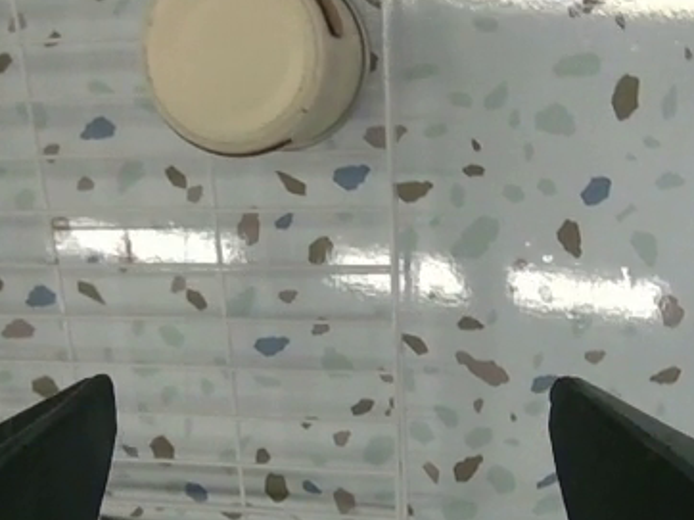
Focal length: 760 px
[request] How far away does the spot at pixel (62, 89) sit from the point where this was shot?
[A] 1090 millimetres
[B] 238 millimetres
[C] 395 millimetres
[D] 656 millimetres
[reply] [C]
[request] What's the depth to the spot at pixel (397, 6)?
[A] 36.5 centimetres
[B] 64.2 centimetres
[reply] [A]
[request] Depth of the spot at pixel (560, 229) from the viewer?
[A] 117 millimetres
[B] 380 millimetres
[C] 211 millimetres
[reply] [B]
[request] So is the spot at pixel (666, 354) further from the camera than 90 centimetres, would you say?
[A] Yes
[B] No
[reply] [B]
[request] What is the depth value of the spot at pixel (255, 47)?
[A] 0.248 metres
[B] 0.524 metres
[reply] [A]
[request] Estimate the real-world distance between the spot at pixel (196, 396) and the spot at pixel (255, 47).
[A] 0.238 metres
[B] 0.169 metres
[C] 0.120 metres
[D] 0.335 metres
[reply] [A]
